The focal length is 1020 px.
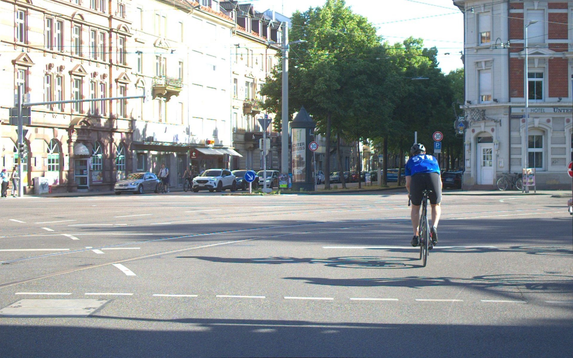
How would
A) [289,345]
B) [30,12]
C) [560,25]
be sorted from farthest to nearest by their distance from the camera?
[30,12]
[560,25]
[289,345]

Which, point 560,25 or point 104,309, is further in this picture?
point 560,25

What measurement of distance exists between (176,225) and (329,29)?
155ft

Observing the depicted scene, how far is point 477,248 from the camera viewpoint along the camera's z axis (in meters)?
17.1

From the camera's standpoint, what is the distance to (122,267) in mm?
13665

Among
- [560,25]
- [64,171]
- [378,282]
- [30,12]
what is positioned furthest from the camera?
[64,171]

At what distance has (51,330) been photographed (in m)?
8.56

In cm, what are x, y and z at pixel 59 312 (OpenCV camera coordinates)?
(-208, 126, 946)

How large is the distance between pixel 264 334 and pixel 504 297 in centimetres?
360

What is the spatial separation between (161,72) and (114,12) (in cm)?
857

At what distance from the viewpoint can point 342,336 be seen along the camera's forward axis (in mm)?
8775

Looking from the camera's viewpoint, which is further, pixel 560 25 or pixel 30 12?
pixel 30 12

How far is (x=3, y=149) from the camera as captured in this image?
194 feet

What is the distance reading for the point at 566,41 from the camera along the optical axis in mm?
57413

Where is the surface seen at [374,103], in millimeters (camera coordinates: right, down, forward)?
(5994, -4819, 68549)

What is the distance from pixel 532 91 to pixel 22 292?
4980 centimetres

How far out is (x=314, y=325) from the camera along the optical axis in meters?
9.22

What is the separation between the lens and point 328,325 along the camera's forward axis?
9254 millimetres

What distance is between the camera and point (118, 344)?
8.20 metres

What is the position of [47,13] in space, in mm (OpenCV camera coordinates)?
(-14766, -10006, 63548)

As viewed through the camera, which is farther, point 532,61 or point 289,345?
point 532,61

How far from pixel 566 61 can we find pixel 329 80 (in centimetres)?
1561

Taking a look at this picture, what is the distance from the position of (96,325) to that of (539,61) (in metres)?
51.8
